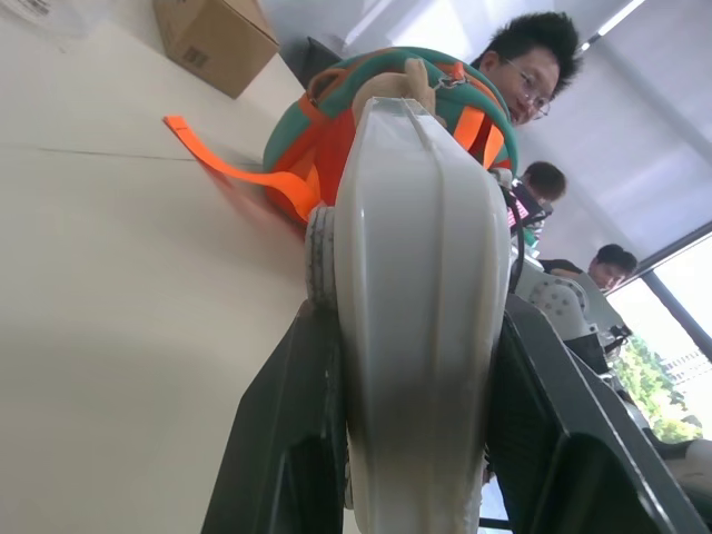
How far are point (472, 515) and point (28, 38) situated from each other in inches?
15.65

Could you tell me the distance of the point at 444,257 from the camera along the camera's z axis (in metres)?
0.062

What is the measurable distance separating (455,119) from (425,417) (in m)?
0.340

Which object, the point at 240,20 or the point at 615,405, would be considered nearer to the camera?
the point at 615,405

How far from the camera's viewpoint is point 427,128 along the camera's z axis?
0.087m

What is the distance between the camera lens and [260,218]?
386 mm

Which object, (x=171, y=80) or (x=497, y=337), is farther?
(x=171, y=80)

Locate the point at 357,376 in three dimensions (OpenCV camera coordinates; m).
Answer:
(0.000, 0.017, 0.068)

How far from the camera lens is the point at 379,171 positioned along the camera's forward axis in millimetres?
67

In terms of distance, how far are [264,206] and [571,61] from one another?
0.833 metres

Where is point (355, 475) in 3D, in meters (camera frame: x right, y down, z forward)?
(0.000, 0.037, 0.078)

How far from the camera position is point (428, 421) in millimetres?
70

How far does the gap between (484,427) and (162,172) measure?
1.061ft

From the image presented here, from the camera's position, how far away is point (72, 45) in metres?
0.336

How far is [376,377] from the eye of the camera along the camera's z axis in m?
0.067

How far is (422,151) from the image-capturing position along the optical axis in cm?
7.3

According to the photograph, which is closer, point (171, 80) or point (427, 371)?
point (427, 371)

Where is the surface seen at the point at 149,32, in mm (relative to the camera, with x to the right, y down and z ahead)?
(-201, -230, 423)

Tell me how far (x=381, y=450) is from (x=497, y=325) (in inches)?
1.12

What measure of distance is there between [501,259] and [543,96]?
1018mm

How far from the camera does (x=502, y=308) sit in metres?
0.065

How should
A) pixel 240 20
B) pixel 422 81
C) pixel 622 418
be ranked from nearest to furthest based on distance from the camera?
1. pixel 622 418
2. pixel 422 81
3. pixel 240 20

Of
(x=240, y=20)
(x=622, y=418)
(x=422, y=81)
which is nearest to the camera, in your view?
(x=622, y=418)
